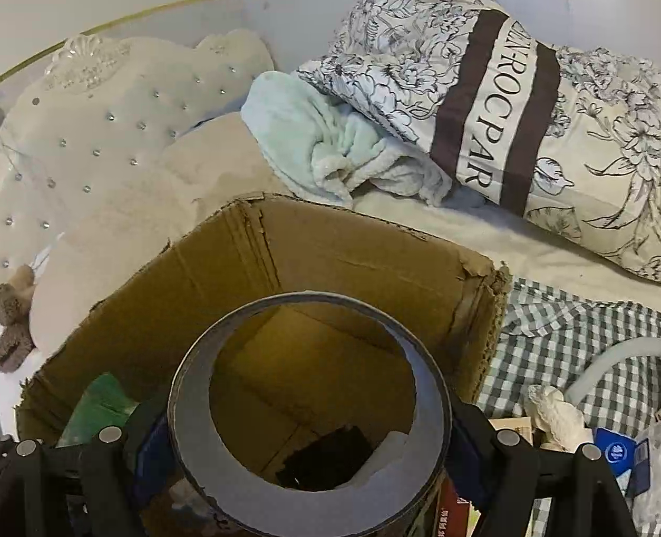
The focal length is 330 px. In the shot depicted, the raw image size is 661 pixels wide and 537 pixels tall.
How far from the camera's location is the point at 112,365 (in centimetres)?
19.9

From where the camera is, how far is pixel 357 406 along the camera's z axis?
265mm

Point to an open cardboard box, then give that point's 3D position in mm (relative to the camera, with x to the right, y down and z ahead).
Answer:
(321, 265), at (-8, -2, 280)

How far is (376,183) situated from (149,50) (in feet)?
3.274

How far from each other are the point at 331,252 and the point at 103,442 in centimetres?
21.9

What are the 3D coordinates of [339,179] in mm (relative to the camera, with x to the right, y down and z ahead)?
(14, -136, 484)

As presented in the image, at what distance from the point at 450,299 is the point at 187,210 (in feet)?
1.127

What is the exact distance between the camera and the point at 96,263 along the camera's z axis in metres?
0.343

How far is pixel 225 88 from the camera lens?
1098mm

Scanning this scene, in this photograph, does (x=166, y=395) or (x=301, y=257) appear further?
(x=301, y=257)

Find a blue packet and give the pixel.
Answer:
[619, 452]

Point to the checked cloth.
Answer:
[574, 328]

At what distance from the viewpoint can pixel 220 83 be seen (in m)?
1.075

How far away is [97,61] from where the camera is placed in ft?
2.271

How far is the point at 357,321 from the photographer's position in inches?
11.98

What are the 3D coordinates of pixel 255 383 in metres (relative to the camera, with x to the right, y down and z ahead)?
(-0.072, 0.112, 0.296)

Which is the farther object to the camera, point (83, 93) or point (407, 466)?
point (83, 93)

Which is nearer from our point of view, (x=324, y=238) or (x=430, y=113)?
(x=324, y=238)

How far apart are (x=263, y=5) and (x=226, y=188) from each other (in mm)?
1235

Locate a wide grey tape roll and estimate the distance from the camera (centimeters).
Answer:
[310,413], 26.6 centimeters

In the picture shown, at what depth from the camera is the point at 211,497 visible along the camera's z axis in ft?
0.241
